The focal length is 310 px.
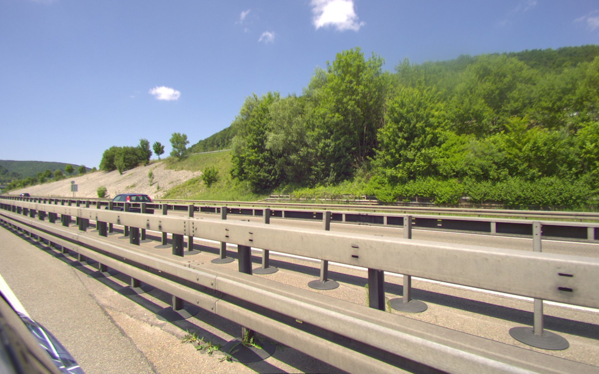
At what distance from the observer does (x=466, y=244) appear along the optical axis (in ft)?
29.7

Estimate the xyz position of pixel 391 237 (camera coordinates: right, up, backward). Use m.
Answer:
(3.21, -1.68, -10.38)

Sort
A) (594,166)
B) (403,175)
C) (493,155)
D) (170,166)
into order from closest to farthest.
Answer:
(594,166), (493,155), (403,175), (170,166)

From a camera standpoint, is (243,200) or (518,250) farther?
(243,200)

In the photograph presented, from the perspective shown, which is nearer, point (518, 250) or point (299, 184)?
point (518, 250)

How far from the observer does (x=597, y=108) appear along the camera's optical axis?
17662 millimetres

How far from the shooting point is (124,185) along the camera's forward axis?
6825 cm

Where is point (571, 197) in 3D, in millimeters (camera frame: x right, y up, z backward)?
(14546, -571, -16353)

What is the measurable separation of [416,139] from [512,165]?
763 cm

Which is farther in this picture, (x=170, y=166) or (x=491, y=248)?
(x=170, y=166)

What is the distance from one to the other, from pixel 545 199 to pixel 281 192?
825 inches

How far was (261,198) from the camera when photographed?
106 feet

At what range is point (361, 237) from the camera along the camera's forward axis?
33.7ft

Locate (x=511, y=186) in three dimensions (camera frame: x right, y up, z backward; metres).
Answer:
(12.58, -0.04, -18.05)

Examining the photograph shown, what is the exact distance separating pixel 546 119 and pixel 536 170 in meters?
5.11

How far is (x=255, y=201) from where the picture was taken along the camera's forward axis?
3281 centimetres

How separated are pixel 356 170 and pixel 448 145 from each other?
29.9ft

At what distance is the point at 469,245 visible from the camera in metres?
8.70

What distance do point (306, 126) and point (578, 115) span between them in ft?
71.6

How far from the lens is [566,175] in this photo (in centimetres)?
1707

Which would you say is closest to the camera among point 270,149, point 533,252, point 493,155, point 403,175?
point 533,252

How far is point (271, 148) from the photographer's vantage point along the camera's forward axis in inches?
1142

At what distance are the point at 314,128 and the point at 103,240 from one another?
2273cm
